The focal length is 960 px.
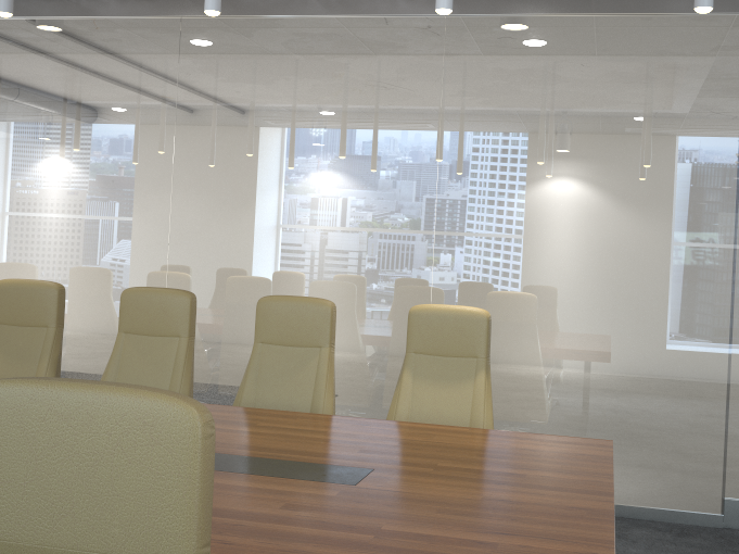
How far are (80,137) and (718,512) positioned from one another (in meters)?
5.28

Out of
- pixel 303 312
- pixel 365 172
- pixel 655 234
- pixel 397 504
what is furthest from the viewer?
pixel 365 172

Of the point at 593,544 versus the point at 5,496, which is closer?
the point at 5,496

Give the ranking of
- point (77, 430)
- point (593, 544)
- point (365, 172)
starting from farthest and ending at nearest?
point (365, 172) → point (593, 544) → point (77, 430)

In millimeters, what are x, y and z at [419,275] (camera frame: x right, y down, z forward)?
(350, -12, 6725)

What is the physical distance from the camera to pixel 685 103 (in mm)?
6280

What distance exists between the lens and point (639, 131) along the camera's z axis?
6355mm

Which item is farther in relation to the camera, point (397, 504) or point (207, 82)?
point (207, 82)

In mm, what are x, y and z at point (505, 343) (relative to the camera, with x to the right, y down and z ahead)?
(929, 456, 6583)

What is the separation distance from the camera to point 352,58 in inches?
269

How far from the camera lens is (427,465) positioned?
3.47 m

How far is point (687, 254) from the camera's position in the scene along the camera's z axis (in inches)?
247

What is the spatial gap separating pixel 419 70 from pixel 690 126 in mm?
1879

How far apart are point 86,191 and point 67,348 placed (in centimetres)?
120

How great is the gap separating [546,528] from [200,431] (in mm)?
1522

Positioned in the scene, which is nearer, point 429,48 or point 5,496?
point 5,496

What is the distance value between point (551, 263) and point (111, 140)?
11.2 ft

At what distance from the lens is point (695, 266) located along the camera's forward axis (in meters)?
6.27

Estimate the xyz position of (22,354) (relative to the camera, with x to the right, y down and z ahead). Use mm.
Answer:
(-1934, 431, 5422)

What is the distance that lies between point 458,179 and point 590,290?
1178 mm

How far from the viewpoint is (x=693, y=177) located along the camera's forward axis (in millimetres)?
6270

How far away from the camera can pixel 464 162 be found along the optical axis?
664 cm

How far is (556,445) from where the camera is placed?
13.0 feet
